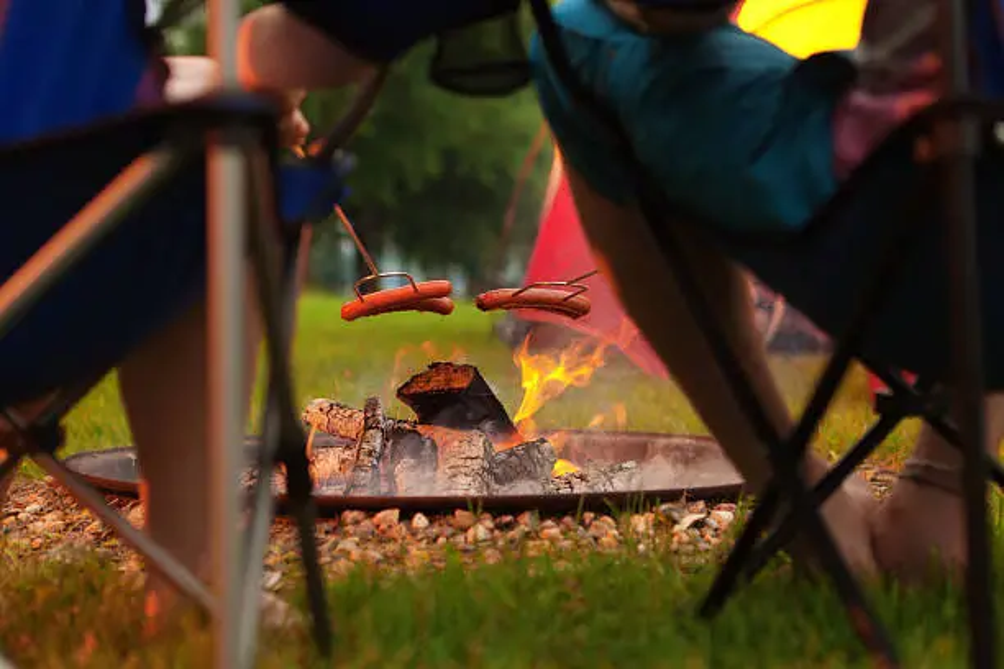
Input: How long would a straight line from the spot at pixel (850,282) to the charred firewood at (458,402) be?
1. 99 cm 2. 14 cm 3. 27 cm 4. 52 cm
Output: 1.
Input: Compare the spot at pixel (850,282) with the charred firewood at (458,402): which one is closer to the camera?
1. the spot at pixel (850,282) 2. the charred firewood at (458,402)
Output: 1.
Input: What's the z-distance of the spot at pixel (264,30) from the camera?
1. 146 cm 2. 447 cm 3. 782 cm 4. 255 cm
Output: 1.
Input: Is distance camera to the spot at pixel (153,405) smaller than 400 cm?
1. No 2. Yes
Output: 2.
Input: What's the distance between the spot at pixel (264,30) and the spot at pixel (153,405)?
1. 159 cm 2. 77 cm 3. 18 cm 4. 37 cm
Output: 4.
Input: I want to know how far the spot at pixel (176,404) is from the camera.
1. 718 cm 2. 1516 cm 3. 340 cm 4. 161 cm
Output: 4.
